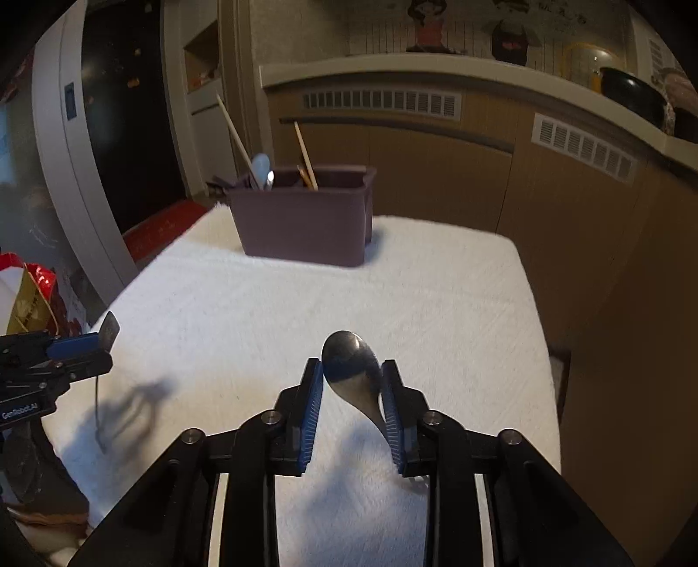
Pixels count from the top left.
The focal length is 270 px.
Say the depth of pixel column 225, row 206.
approximately 51.2 cm
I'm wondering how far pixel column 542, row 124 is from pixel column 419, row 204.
approximately 45.8 cm
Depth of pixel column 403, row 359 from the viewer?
approximately 23.6 cm
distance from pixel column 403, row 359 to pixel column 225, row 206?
approximately 48.8 cm
